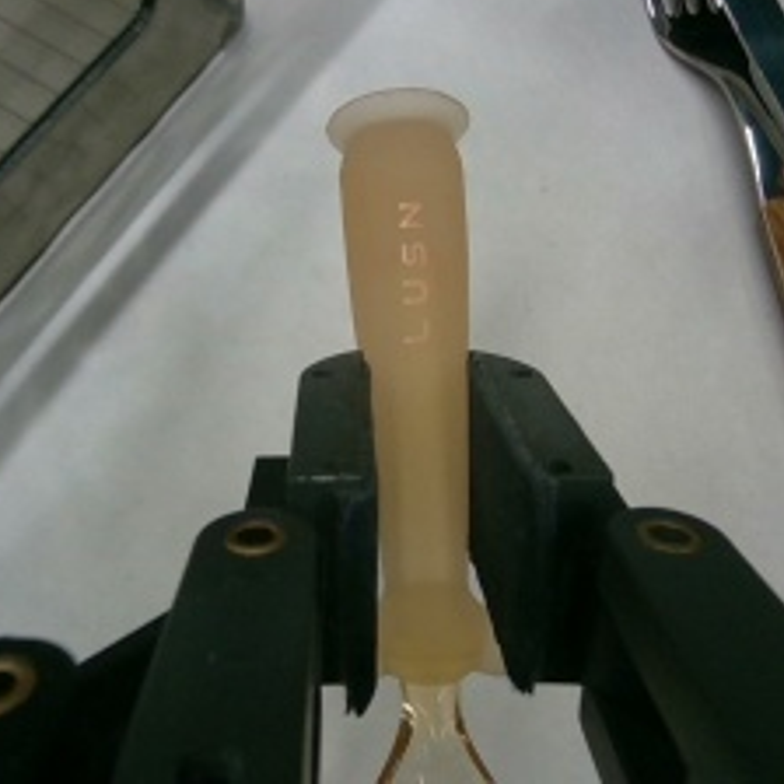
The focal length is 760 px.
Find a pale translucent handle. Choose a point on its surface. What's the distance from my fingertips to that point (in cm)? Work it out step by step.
Where the fingertips would meet: pixel (418, 415), depth ~ 11.4 cm
Pale translucent handle: pixel (397, 127), depth ~ 9.3 cm
Forward = object depth - fingertip depth = 9.3 - 11.4 = -2.1 cm
Right of the fingertips ~ -0.4 cm
Down from the fingertips ~ -3.6 cm
Straight-line distance = sqrt(forward**2 + right**2 + down**2) = sqrt((-2.1)**2 + (-0.4)**2 + (-3.6)**2) = 4.2 cm
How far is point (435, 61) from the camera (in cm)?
19.7
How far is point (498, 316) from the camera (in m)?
0.172
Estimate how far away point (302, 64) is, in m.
0.195
